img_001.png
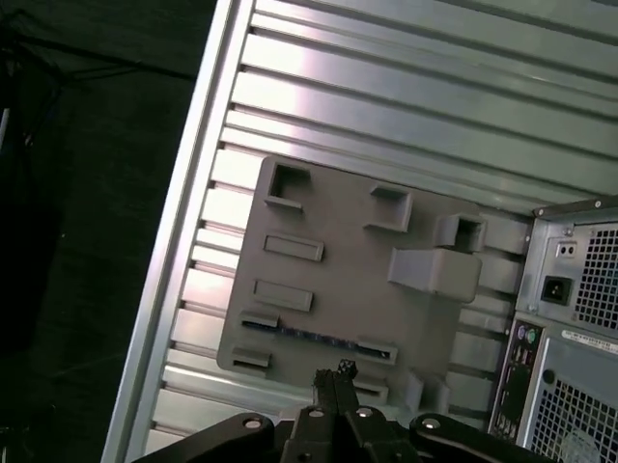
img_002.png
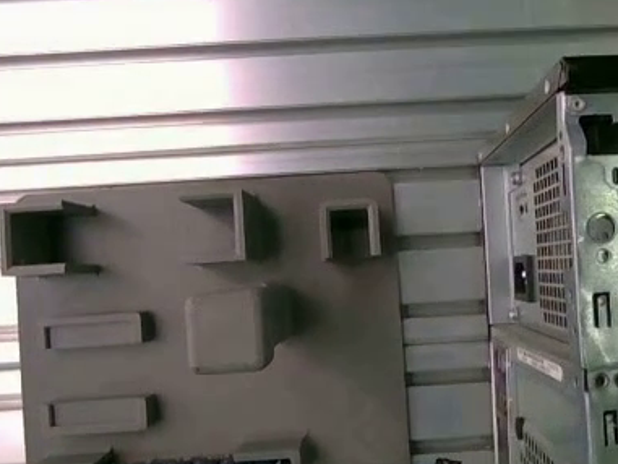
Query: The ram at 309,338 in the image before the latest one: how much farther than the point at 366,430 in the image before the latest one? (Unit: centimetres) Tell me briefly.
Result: Approximately 25.2 cm.
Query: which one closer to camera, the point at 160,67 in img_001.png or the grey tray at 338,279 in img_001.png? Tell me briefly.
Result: Going with the grey tray at 338,279 in img_001.png.
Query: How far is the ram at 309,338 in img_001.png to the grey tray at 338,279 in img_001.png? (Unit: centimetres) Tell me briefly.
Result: Looks like 6.0 cm.
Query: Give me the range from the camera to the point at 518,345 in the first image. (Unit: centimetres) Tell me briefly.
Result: 34.9 cm from the camera.
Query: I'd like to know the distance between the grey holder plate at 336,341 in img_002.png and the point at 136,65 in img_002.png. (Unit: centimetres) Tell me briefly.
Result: Approximately 20.1 cm.
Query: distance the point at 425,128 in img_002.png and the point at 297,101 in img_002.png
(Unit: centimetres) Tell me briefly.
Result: Roughly 7.7 cm in a straight line.
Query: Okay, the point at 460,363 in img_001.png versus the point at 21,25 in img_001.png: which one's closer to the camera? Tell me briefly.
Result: Looks like the point at 460,363 in img_001.png.
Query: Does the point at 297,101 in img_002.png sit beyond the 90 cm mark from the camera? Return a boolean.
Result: false
